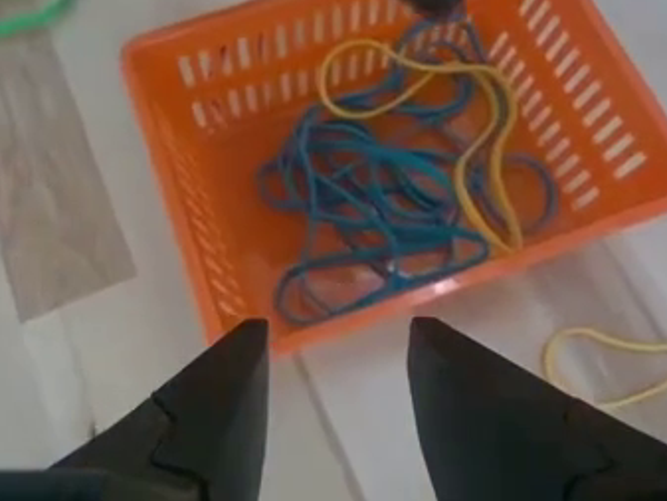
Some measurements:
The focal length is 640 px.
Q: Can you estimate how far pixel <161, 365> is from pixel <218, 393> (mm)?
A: 162
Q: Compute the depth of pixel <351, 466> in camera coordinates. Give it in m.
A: 0.221
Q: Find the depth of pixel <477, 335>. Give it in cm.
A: 23.8
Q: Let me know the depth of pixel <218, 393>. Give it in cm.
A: 7.5
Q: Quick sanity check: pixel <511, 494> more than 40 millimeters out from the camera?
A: yes
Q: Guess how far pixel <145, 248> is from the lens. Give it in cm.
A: 24.1
